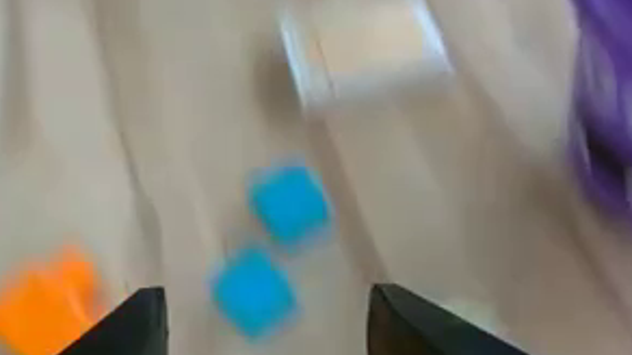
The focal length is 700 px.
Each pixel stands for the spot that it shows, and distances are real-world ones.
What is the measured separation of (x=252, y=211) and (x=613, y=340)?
188 millimetres

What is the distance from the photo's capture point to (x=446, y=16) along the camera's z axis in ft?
1.551

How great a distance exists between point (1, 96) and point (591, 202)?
0.366 meters

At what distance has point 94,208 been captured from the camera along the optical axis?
0.398 m

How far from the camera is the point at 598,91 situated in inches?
12.43

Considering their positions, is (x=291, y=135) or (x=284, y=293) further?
(x=291, y=135)

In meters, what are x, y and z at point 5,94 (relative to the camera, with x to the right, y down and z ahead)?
(-0.210, -0.057, 0.455)

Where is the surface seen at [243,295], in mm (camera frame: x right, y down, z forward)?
(-36, 57, 339)

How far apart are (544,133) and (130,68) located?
10.17 inches

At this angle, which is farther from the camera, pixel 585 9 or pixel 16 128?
pixel 16 128

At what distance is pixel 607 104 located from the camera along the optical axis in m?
0.315

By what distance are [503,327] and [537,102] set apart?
14.3 centimetres

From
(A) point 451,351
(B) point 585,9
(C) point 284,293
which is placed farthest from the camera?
(C) point 284,293

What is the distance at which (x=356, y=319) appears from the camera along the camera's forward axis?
0.353 m

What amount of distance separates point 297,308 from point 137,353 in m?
0.283

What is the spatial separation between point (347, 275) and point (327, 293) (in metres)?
0.014

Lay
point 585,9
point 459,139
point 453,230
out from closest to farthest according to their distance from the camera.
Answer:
point 585,9 → point 453,230 → point 459,139

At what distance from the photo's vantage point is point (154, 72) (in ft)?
1.506

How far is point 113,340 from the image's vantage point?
81 mm

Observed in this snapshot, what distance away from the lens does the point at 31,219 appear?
395mm

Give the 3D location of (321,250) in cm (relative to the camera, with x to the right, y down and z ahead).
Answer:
(0.2, 3.8, 37.6)

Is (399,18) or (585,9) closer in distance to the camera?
(585,9)

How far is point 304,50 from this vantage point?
1.434 ft
